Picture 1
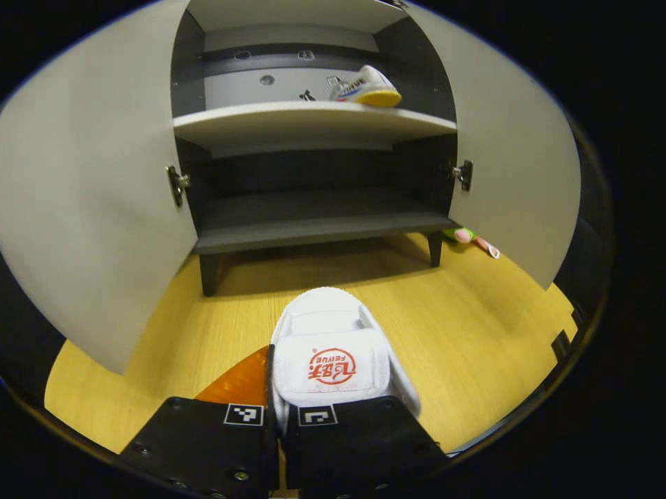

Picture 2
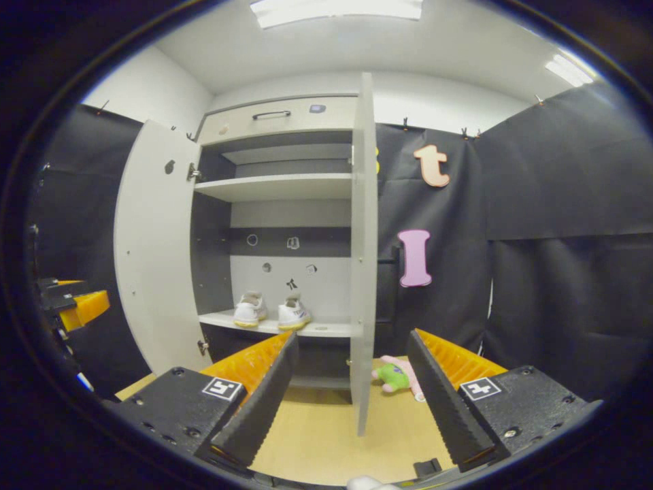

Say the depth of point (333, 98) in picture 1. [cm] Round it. 31 centimeters
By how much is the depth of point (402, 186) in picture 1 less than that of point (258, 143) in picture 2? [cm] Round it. 10 centimeters
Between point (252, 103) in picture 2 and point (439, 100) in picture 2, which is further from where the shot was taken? point (439, 100) in picture 2
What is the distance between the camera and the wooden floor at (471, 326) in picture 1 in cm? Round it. 29 centimeters
